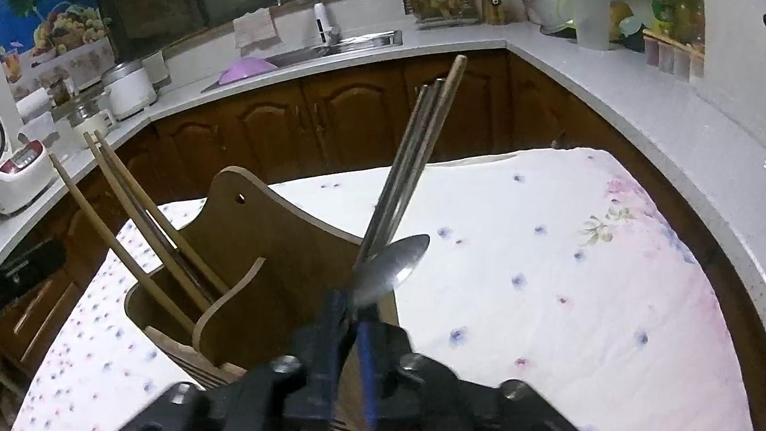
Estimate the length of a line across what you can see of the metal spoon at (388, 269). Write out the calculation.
Actual size: about 1.2 cm
Edge pixels: (377, 253), (399, 285)
Apparent size = sqrt((399 - 377)^2 + (285 - 253)^2) = 39 px
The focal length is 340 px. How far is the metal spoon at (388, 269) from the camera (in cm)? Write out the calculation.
Depth = focal length * actual size / apparent size = 340 * 1.2 / 39 = 10.5 cm
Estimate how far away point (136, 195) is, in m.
0.190
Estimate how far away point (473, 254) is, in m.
0.312
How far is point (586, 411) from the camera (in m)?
0.158
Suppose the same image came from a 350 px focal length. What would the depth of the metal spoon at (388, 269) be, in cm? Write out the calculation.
Depth = focal length * actual size / apparent size = 350 * 1.2 / 39 = 10.8 cm
